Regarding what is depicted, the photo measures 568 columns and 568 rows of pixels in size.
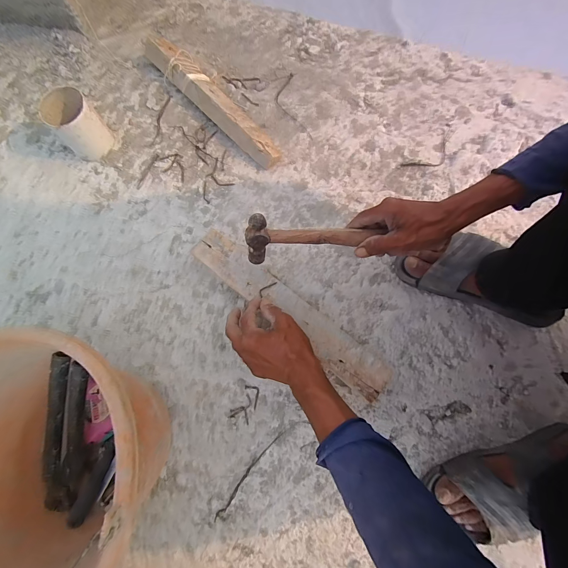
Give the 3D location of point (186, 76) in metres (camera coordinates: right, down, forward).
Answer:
(-0.183, -0.390, 0.541)

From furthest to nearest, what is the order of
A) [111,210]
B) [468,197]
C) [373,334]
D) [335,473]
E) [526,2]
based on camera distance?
1. [526,2]
2. [111,210]
3. [373,334]
4. [468,197]
5. [335,473]

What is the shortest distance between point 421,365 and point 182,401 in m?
0.377

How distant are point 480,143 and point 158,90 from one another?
641mm

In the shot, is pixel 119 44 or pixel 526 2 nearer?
pixel 119 44

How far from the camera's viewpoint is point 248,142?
0.528 metres

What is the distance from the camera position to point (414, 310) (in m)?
0.471

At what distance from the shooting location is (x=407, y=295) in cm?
47.7

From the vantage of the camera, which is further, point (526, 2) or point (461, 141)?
point (526, 2)

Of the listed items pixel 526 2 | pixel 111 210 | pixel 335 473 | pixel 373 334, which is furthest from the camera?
pixel 526 2

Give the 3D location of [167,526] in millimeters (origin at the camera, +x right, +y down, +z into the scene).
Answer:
(-164, 342, 405)

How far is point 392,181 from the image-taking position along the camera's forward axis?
1.763 ft

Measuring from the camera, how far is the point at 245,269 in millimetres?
450

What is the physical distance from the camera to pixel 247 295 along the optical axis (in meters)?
0.443

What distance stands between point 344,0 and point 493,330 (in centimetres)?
107.2

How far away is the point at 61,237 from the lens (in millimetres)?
504

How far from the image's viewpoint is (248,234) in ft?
1.184

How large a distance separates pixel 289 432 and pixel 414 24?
1337mm

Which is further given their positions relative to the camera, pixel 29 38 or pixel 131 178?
pixel 29 38

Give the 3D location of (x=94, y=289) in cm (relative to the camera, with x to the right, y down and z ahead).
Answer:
(-31.5, 1.0, 47.9)

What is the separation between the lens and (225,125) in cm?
54.4

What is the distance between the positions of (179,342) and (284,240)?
9.65 inches

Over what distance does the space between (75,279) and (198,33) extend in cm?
58.1
